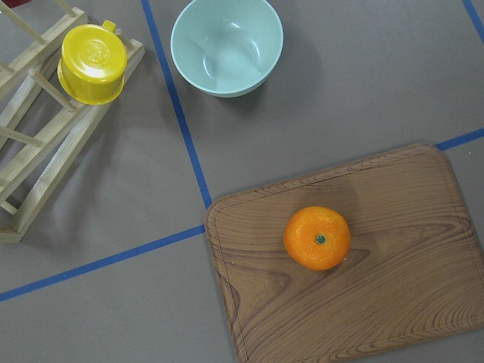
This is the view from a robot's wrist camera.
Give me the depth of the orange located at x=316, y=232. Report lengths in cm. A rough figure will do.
Its depth is about 36 cm.
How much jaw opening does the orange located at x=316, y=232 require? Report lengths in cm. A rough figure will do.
Close to 7 cm.
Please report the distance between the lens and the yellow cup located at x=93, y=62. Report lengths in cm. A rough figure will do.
37 cm.
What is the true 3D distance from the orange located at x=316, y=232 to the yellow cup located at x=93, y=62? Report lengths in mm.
The distance is about 296 mm.
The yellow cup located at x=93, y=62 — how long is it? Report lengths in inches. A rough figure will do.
It's about 4 in long.
